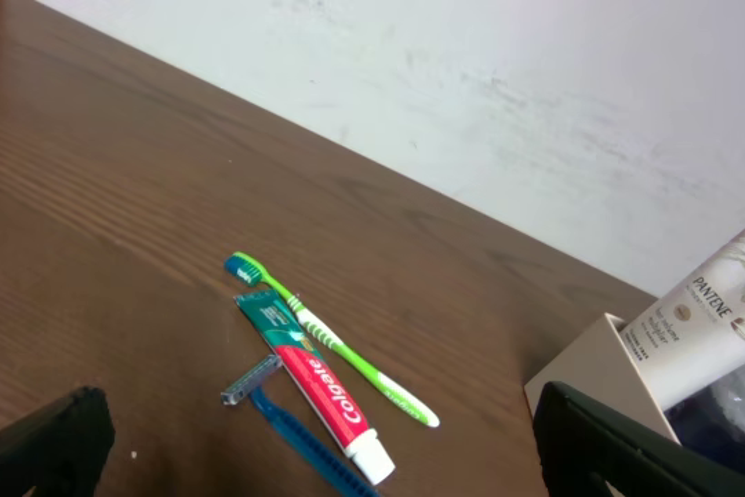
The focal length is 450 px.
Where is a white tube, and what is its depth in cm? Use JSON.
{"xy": [687, 337], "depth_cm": 25.5}
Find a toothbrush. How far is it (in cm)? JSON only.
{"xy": [243, 264], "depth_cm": 33.3}
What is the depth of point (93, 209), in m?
0.33
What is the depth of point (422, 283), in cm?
42.0
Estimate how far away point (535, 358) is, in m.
0.40
